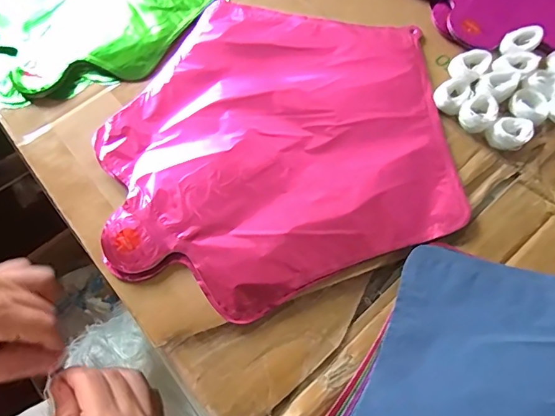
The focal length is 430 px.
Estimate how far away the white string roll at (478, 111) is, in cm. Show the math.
Edge pixels: (458, 113), (498, 113)
Real size ≈ 2.8 cm
Apparent size = 498 - 458 = 40 px
Depth = focal length × real size / apparent size = 430 × 2.8 / 40 = 30.1 cm
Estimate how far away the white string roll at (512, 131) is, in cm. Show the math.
Edge pixels: (484, 133), (534, 133)
Real size ≈ 3.4 cm
Apparent size = 534 - 484 = 50 px
Depth = focal length × real size / apparent size = 430 × 3.4 / 50 = 29.2 cm
